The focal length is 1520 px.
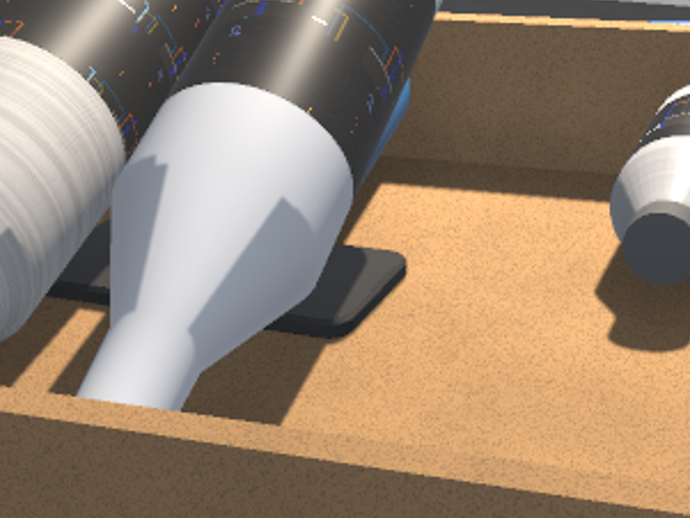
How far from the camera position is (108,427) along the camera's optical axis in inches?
15.25

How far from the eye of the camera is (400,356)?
1.865 ft

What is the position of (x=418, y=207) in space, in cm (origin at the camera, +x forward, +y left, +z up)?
(70.3, -3.4, 2.4)

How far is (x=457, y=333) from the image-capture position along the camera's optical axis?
583mm

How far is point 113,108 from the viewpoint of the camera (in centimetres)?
58.3

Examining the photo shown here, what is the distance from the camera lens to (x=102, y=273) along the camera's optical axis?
63.4 cm

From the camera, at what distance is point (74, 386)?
56.3 cm

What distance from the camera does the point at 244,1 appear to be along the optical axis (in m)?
0.555

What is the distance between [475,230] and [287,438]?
0.311 metres

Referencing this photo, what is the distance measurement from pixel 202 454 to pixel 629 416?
0.191 m

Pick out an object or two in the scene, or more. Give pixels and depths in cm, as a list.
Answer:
- bottle [271, 127]: 50.4 cm

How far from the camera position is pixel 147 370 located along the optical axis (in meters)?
0.461

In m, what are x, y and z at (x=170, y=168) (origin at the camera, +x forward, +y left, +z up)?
(0.493, 0.056, 0.029)

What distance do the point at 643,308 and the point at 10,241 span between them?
242 millimetres
